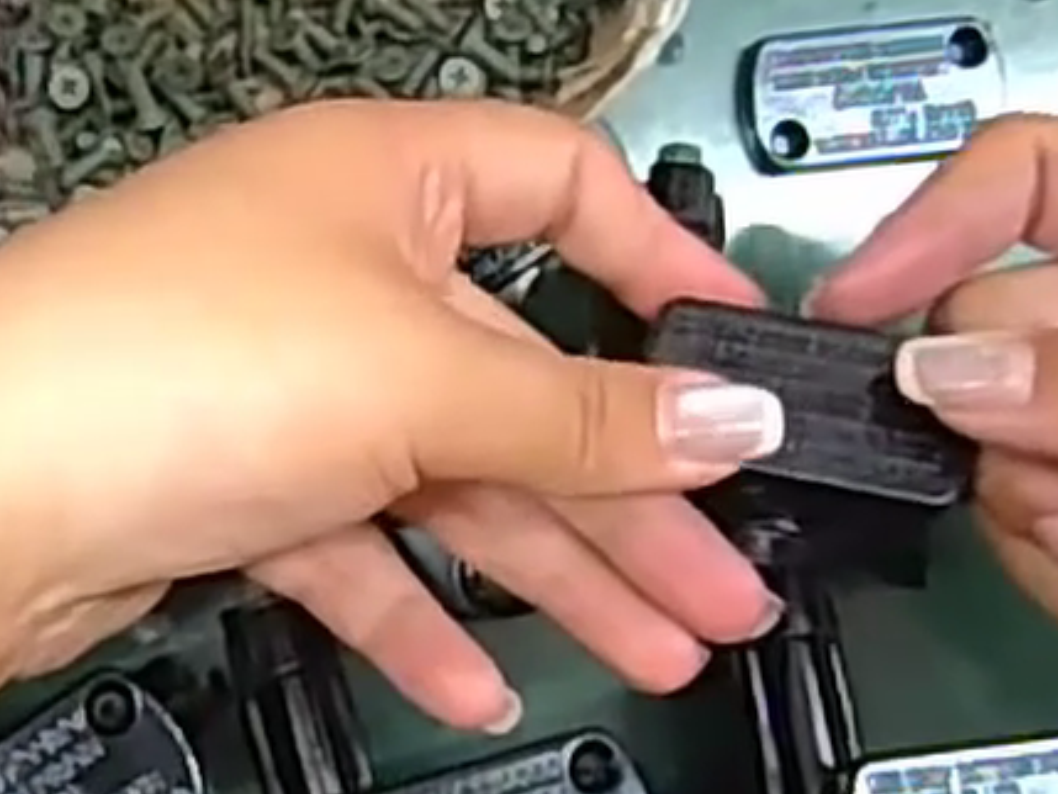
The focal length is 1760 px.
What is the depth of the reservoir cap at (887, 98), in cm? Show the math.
Opposite edges: (736, 105), (1006, 82)
Actual size ≈ 5.4 cm
Size in the image = √((1006 - 736)² + (105 - 82)²) = 271 px
Distance from the camera = focal length × actual size / size in the image = 1760 × 5.4 / 271 = 35.1 cm
